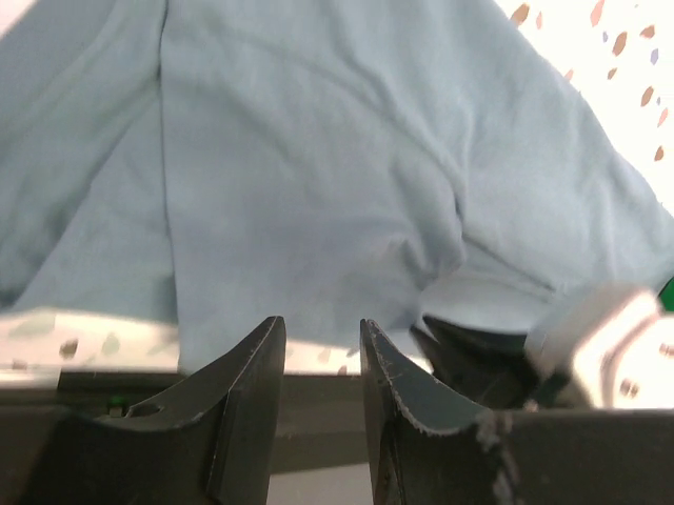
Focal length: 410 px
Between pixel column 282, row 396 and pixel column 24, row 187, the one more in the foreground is pixel column 24, row 187.
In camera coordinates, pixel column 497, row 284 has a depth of 38.5 cm.
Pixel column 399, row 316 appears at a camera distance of 34.3 cm.
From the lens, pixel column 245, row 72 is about 21.0 cm away.
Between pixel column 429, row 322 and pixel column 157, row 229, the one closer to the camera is pixel column 157, row 229.
